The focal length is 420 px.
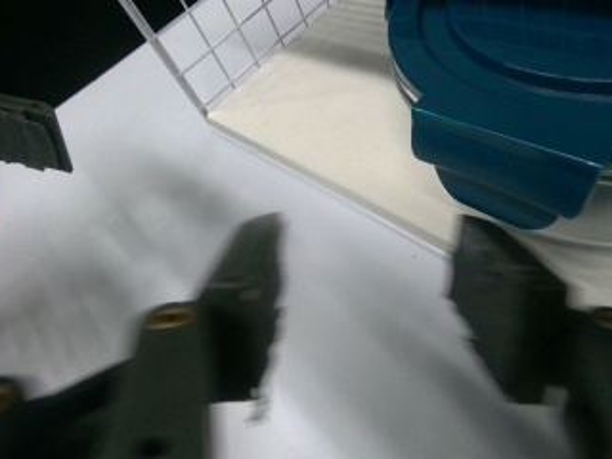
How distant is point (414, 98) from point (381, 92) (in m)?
0.114

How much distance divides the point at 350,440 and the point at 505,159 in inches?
4.33

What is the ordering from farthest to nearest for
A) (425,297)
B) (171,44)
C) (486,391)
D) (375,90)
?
(171,44) > (375,90) > (425,297) > (486,391)

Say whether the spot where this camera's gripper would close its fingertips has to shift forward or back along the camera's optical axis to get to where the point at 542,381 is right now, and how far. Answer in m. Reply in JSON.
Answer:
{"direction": "back", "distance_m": 0.037}

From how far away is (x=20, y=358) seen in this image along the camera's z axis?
0.233m

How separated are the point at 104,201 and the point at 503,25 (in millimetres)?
266

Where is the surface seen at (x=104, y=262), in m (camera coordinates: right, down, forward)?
(-0.121, 0.020, 0.255)

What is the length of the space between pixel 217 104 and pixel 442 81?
229 millimetres

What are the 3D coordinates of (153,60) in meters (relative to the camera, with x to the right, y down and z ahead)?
(-0.146, -0.163, 0.406)

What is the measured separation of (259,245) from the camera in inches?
3.58

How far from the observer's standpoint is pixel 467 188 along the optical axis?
103 millimetres

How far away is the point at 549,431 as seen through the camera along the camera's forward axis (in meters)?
0.128

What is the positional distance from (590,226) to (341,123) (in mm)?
132

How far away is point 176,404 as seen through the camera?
53 mm

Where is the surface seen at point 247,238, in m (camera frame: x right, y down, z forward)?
(-0.013, 0.002, 0.095)

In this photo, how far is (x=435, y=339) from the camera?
0.518ft

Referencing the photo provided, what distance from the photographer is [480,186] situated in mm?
98

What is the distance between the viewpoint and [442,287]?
16.9cm

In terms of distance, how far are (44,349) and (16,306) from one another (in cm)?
4.9

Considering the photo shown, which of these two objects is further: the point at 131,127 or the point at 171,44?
the point at 171,44

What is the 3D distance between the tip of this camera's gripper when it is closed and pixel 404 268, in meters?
0.075

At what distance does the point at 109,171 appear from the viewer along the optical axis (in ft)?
1.032

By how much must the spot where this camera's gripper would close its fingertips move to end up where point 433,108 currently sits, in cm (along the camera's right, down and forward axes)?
(2.0, -4.0, 0.0)

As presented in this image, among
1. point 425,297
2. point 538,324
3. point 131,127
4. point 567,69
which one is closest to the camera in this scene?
point 538,324

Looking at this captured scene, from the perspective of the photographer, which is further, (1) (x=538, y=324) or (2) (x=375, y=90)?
(2) (x=375, y=90)

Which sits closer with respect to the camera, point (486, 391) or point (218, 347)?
point (218, 347)

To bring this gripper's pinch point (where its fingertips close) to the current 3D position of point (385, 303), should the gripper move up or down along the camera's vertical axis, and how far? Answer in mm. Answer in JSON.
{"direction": "down", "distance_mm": 25}
